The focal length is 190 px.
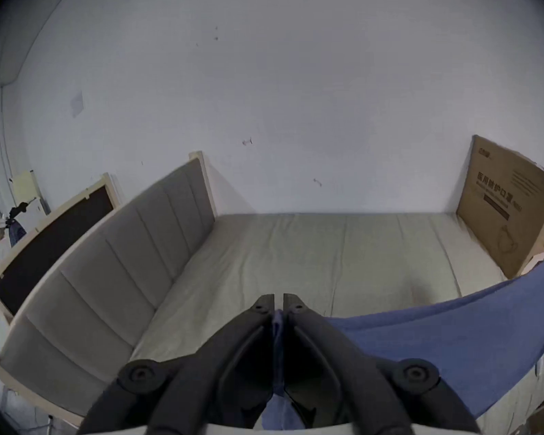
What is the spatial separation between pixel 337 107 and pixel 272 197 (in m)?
0.551

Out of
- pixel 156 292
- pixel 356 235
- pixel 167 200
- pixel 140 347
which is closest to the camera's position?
pixel 140 347

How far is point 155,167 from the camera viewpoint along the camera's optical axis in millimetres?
1028

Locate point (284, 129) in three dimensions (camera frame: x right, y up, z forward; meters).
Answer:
(0.054, 0.397, 0.822)

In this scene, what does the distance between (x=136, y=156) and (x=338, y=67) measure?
1.229 meters

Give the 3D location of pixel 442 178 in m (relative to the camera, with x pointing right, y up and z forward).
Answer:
(0.912, 0.213, 0.765)

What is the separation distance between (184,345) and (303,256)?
1.731 feet

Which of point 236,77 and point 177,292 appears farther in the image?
point 236,77

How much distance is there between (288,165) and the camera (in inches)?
35.73

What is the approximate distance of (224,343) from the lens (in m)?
0.065

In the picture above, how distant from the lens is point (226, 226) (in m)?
0.994

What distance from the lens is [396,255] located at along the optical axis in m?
0.664

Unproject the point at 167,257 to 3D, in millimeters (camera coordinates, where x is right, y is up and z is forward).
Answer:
(-401, -152, 668)

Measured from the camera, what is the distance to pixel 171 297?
62.1cm

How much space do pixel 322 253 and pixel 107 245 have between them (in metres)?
0.738

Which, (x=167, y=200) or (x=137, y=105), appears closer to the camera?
(x=167, y=200)

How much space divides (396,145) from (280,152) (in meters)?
0.564

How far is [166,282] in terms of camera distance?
2.123 feet

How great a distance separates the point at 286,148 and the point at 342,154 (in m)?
0.261

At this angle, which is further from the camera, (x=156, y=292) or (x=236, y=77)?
(x=236, y=77)

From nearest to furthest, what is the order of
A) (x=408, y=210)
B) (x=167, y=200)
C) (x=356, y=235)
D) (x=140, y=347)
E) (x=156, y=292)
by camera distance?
(x=140, y=347), (x=156, y=292), (x=167, y=200), (x=356, y=235), (x=408, y=210)

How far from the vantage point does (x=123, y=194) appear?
1.189 meters

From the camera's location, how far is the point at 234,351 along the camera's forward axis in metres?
0.062
